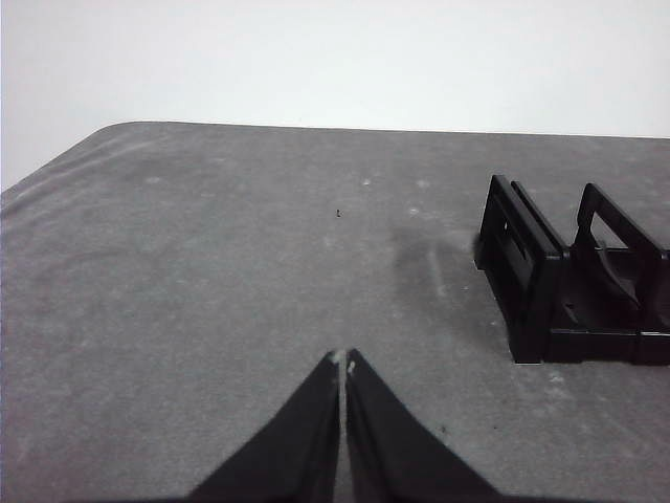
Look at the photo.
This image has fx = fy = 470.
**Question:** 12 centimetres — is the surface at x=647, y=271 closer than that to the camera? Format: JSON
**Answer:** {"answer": false}

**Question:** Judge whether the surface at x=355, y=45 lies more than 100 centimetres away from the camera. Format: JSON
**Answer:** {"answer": false}

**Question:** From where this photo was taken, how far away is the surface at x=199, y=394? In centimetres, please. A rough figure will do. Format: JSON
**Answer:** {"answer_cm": 27}

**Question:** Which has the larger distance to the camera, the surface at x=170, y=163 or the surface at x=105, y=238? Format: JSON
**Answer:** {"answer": "surface at x=170, y=163"}

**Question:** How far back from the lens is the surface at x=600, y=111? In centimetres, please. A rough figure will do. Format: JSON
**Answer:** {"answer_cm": 69}

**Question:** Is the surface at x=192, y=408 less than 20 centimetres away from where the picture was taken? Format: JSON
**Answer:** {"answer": false}

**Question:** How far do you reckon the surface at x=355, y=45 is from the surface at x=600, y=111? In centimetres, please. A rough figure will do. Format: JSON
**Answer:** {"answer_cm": 37}

